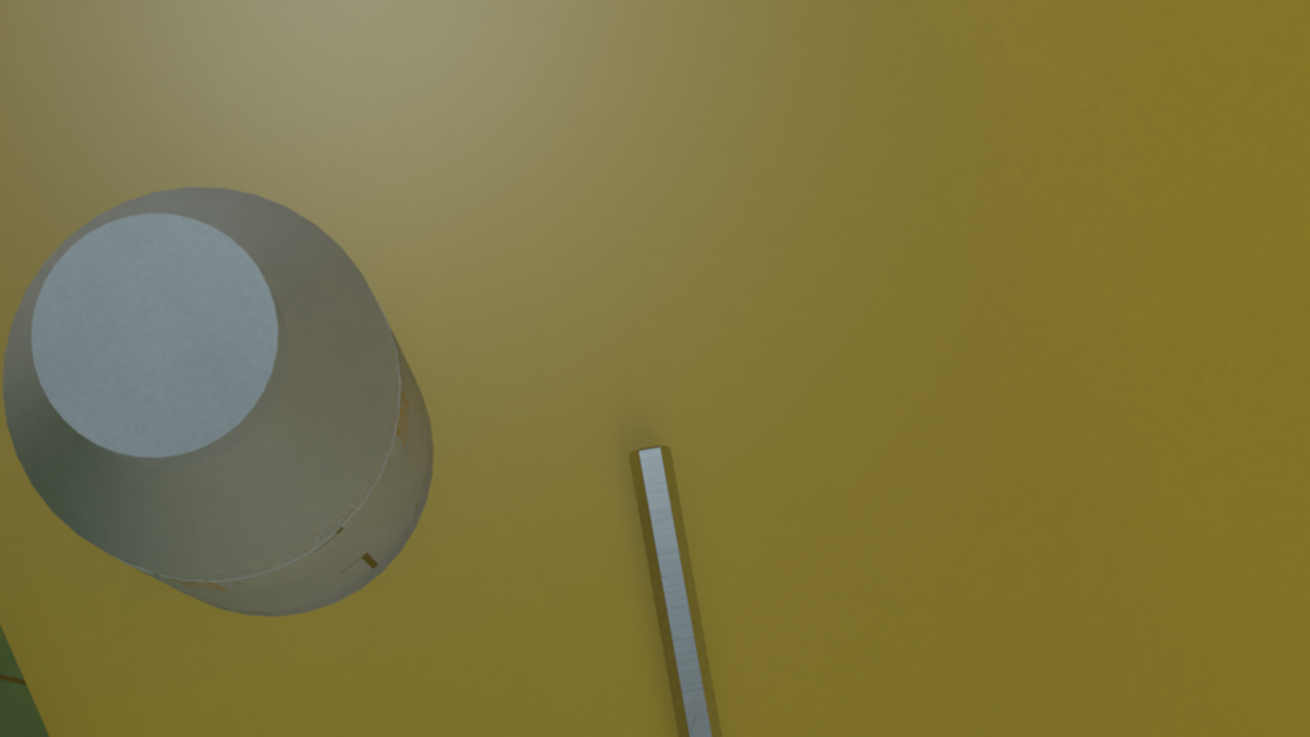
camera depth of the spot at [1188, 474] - 603 millimetres.
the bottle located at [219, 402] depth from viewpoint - 453 millimetres.
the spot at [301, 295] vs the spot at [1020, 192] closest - The spot at [301, 295].
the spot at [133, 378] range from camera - 453 millimetres.
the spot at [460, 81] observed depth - 610 millimetres.
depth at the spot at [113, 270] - 455 millimetres.
